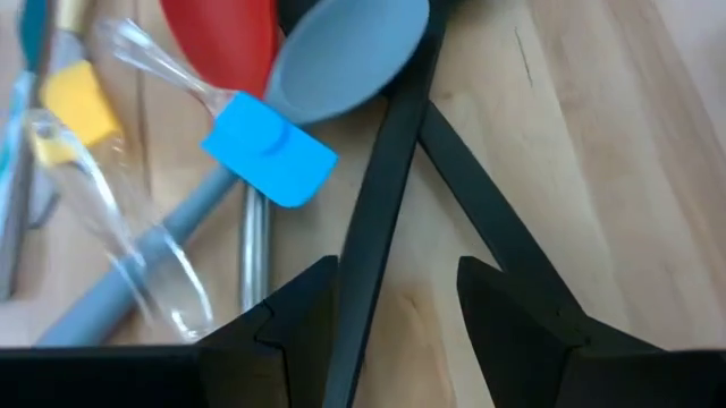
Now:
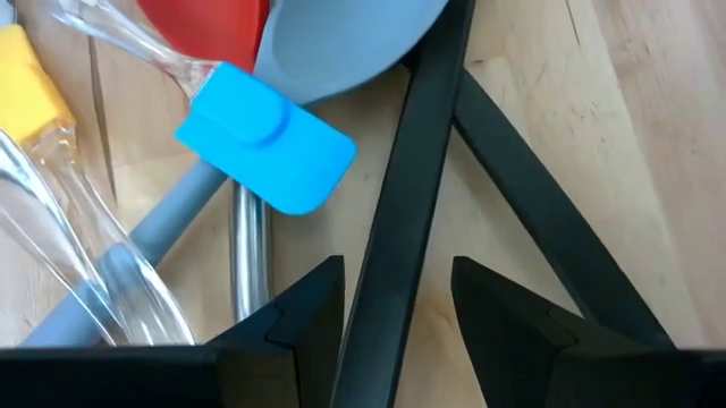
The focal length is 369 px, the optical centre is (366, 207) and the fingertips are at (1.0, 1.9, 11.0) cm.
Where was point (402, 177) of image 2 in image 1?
[375, 184]
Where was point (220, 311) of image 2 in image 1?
[229, 287]
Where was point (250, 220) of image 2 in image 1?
[255, 215]
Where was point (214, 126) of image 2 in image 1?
[232, 138]
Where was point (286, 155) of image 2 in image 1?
[284, 163]
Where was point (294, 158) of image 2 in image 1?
[289, 164]
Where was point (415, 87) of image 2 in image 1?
[391, 113]
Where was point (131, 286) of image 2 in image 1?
[161, 262]
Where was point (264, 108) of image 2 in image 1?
[270, 127]
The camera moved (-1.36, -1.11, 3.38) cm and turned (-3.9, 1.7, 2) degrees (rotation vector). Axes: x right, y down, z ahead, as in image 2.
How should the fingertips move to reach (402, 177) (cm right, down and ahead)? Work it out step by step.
Same point in image 1: (375, 184)
Lens distortion: small
Corrected for the turn = (375, 184) rotated by (3.9, -1.7, -2) degrees = (363, 159)
Shift in x = 363 − 402 = -39 px
Pixels from centre = 363 − 366 = -3 px
Depth = (focal length × move right − pixels from centre × move ahead) / shift = (369 × (-1.36) − (-3) × 3.38) / (-39) = (-501.84 − (-10.14)) / (-39) = -491.7 / (-39) = 12.6 cm
Right of the camera = (x − centre x) × depth / focal length = (402 − 366) × 12.6 / 369 = 1.2 cm
Down from the camera = (y − centre y) × depth / focal length = (177 − 207) × 12.6 / 369 = -1.0 cm
From the fingertips = (right, down, depth) − fingertips = (1.2, -1.0, 12.6) − (1.0, 1.9, 11.0) = (0.2, -2.9, 1.6) cm
If I closed now, would that point be between the fingertips? no
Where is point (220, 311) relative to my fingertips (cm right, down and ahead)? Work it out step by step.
Same point in image 1: (229, 287)
Lens distortion: small
Corrected for the turn = (229, 287) rotated by (3.9, -1.7, -2) degrees = (221, 267)
Shift in y = 267 − 311 = -44 px
Pixels from centre = 267 − 207 = 60 px
Depth = (focal length × move down − pixels from centre × move ahead) / shift = (369 × (-1.11) − 60 × 3.38) / (-44) = (-409.59 − 202.8) / (-44) = -612.39 / (-44) = 13.9 cm
Right of the camera = (x − centre x) × depth / focal length = (220 − 366) × 13.9 / 369 = -5.5 cm
Down from the camera = (y − centre y) × depth / focal length = (311 − 207) × 13.9 / 369 = 3.9 cm
From the fingertips = (right, down, depth) − fingertips = (-5.5, 3.9, 13.9) − (1.0, 1.9, 11.0) = (-6.5, 2.0, 2.9) cm
If I closed now, would that point be between the fingertips? no
